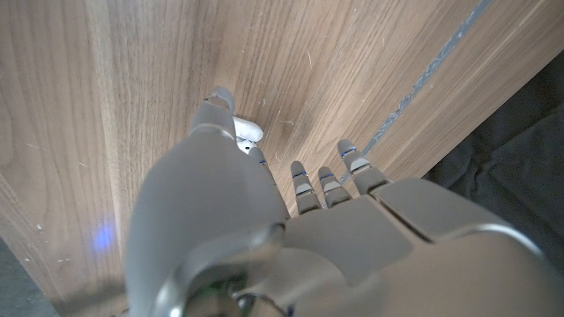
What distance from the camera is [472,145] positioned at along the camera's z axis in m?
0.431

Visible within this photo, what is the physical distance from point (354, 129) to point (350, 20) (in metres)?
0.140

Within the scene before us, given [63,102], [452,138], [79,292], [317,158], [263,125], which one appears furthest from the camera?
[452,138]

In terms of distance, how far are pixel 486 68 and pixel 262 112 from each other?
354mm

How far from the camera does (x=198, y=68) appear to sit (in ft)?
0.574

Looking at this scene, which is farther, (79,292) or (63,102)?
(79,292)

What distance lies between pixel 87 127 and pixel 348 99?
278 mm

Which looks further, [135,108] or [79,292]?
[79,292]

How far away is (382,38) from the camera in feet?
0.694

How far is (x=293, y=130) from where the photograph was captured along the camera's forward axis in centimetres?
25.9

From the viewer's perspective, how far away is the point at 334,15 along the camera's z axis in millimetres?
181

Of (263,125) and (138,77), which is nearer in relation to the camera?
(138,77)

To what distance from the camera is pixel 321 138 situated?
28.6 centimetres

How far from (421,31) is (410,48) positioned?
17 mm

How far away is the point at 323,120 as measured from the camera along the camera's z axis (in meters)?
0.263

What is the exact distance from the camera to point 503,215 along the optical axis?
0.389 metres

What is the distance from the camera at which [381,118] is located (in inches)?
11.72

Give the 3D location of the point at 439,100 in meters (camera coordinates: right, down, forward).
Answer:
(0.260, -0.093, 0.315)

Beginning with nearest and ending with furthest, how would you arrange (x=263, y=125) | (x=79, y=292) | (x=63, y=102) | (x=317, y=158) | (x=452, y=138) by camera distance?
(x=63, y=102), (x=263, y=125), (x=317, y=158), (x=79, y=292), (x=452, y=138)

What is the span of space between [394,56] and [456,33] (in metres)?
0.083

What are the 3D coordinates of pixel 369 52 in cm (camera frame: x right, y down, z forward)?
(10.2, -11.4, 21.8)

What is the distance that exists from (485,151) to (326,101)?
1.369ft

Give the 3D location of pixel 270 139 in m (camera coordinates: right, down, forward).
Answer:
(-0.010, -0.029, 0.256)
